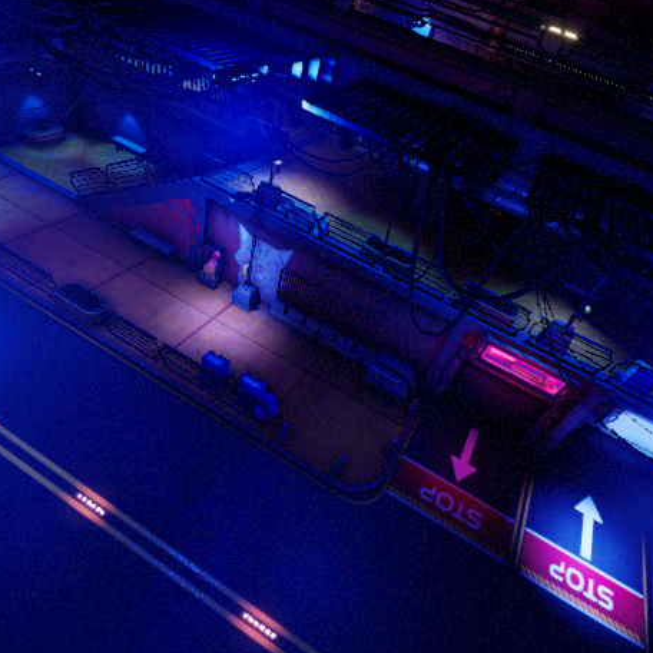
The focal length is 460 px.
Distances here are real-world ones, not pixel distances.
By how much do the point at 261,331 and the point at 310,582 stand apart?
35.1 ft

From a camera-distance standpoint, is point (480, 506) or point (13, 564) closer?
point (13, 564)

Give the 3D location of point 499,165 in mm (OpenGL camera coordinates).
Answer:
(2439, 2267, -6501)

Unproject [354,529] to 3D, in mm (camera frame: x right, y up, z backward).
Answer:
(952, -6845, -15295)

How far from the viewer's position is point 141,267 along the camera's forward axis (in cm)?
2227

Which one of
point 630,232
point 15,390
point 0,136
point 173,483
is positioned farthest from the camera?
point 0,136

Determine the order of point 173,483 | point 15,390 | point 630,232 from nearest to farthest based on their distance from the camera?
point 630,232
point 173,483
point 15,390

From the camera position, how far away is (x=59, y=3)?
13.1m

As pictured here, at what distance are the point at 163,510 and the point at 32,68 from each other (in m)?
25.8

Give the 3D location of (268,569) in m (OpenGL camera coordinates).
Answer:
(-1.75, -7.39, -13.78)

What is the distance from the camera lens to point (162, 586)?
1282 cm

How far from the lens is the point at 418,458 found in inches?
707

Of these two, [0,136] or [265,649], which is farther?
[0,136]

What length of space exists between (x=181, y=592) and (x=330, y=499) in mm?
5440

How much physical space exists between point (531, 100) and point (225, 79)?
6.73m

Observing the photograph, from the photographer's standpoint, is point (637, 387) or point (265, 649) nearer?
point (265, 649)

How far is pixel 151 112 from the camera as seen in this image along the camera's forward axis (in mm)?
27556

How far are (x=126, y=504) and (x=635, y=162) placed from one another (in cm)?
1541

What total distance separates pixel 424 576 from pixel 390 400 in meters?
7.01

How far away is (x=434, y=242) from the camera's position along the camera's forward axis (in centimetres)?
2173

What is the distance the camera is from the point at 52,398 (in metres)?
16.3

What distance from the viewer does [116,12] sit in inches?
313

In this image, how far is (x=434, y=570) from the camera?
14.9 metres
